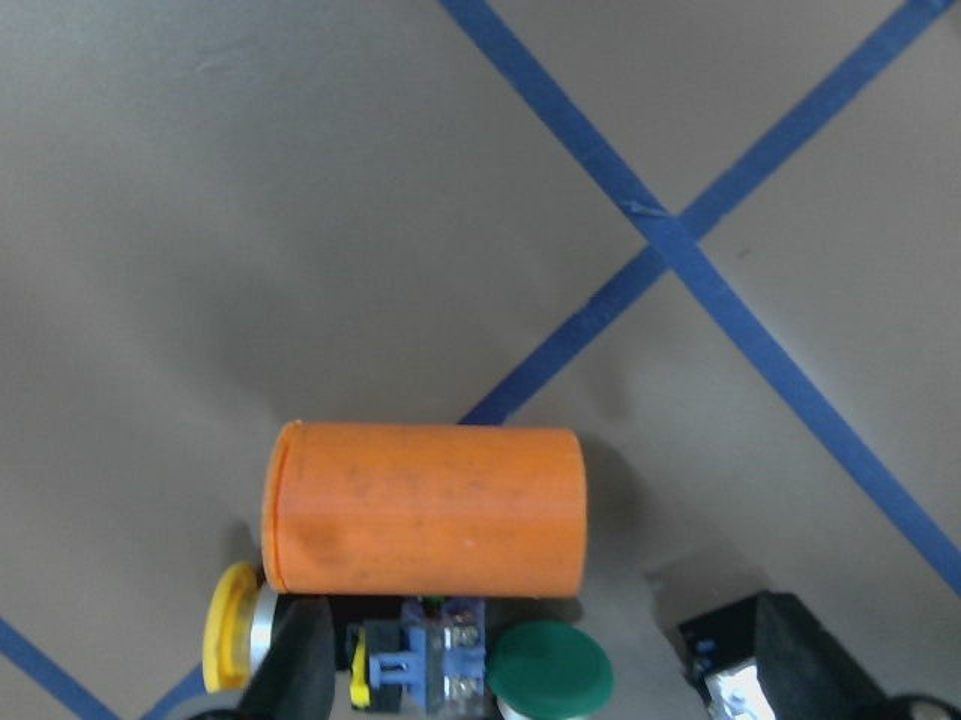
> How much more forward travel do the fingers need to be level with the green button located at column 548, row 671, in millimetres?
38 millimetres
